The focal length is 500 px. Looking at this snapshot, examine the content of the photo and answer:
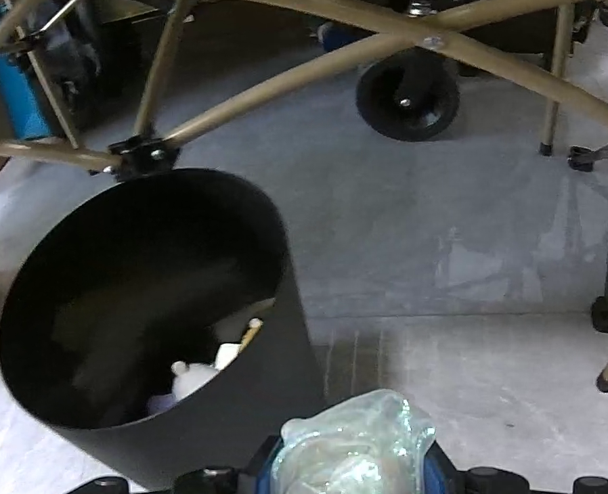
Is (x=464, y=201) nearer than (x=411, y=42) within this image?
No

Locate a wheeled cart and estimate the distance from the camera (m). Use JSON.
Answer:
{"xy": [408, 102], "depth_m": 0.754}

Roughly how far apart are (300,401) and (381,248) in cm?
35.0

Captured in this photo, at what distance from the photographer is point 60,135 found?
3.460ft

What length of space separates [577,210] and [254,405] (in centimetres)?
58.8

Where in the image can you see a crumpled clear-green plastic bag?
[353,484]

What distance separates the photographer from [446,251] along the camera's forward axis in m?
0.645

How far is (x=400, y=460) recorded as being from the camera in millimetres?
112

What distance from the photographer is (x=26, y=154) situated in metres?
0.337

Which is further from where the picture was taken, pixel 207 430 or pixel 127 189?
pixel 127 189

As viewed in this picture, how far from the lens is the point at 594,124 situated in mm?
800

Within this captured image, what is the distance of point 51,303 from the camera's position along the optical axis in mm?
371

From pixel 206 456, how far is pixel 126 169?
205 millimetres

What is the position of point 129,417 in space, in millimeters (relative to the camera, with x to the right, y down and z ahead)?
(-178, 163, 462)

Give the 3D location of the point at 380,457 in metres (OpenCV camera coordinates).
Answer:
(0.018, 0.050, 0.112)

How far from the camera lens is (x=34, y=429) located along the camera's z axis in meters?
0.563

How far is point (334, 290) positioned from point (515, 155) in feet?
1.282

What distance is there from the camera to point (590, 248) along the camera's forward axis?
0.610m

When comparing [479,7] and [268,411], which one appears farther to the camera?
[268,411]
